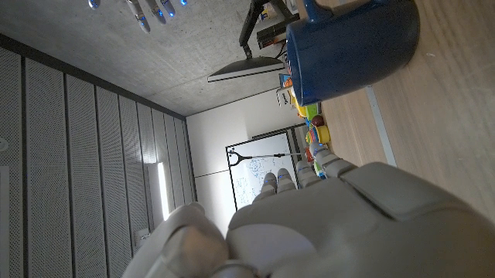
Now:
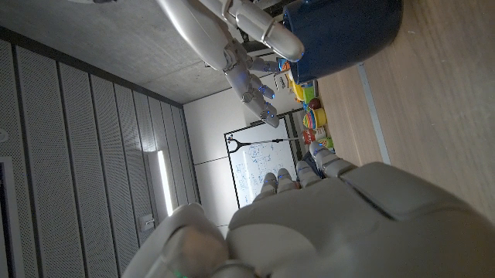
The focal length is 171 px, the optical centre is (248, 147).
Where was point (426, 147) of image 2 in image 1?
[452, 184]
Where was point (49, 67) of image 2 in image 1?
[56, 78]
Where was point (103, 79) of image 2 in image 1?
[108, 90]
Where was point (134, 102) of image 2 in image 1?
[137, 113]
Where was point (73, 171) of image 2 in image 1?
[70, 182]
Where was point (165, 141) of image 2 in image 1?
[166, 153]
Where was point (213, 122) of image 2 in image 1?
[215, 135]
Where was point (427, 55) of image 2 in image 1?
[451, 80]
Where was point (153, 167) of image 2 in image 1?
[152, 179]
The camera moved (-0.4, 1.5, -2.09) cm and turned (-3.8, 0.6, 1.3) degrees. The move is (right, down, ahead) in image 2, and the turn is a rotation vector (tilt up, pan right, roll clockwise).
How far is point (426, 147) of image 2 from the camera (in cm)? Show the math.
In image 1: (452, 184)
Lens distortion: small
Corrected for the turn = (452, 184) rotated by (3.8, -0.6, -1.3) degrees = (446, 167)
Shift in x = 446 - 426 = 20 px
Pixels from centre = 446 - 248 = 198 px
Depth = (focal length × move right - pixels from centre × move ahead) / shift = (171 × (-0.4) - 198 × (-2.09)) / 20 = (-68.4 - (-413.82)) / 20 = 345.42 / 20 = 17.3 cm
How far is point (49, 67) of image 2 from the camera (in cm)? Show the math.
In image 1: (56, 78)
Lens distortion: small, but non-square pixels can throw off triangulation
Depth by eye ≈ 116.0 cm
